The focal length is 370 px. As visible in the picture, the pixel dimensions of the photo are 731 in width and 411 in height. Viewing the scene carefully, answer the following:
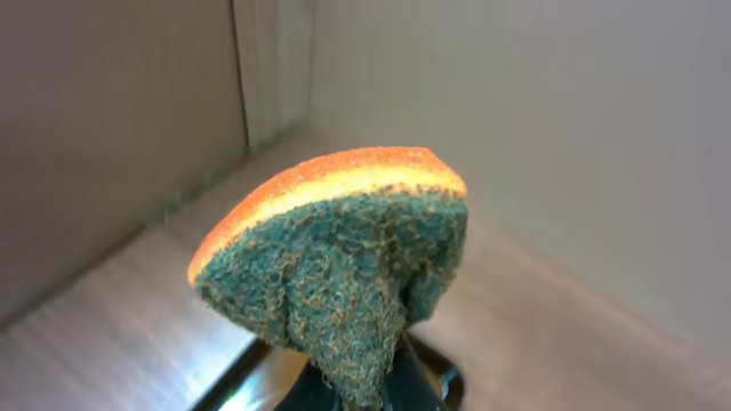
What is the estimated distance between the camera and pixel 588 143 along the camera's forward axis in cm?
36.7

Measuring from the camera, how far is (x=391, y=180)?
0.068m

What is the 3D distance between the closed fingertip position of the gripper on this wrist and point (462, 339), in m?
0.356

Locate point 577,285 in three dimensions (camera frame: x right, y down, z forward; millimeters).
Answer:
(275, 103, 479)

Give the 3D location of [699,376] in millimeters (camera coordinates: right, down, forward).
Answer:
(386, 197, 426)

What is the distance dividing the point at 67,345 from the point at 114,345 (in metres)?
0.043

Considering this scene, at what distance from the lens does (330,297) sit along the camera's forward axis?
0.222ft

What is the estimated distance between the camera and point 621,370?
417 millimetres

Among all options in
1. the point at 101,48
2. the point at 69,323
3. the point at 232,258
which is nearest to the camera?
the point at 232,258

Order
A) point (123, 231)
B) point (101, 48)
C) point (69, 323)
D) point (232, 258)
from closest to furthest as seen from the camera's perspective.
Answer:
point (232, 258) < point (101, 48) < point (69, 323) < point (123, 231)

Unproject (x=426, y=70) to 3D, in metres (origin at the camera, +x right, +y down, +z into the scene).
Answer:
(0.069, -0.157, 0.425)

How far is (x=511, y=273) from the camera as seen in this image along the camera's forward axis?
18.88 inches

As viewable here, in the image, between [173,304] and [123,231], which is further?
[123,231]

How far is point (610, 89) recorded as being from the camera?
0.328 meters

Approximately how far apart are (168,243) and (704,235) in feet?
1.861

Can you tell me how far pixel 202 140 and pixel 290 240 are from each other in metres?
0.465

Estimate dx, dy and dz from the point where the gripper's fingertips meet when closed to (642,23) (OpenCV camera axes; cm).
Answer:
(21.7, -17.7, 19.2)

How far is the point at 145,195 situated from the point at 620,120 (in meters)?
0.517

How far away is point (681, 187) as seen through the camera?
340 mm

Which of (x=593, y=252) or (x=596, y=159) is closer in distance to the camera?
(x=596, y=159)

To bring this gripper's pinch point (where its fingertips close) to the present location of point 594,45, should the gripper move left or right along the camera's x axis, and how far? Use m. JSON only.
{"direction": "right", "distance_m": 0.197}

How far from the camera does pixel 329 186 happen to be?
6.8 centimetres

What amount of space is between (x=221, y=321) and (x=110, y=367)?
105mm

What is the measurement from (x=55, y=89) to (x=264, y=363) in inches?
12.10

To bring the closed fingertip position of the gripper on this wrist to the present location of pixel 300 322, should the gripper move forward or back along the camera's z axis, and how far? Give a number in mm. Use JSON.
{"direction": "back", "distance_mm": 27}

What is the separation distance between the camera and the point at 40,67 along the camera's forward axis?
297 mm

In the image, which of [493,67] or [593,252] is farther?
[593,252]
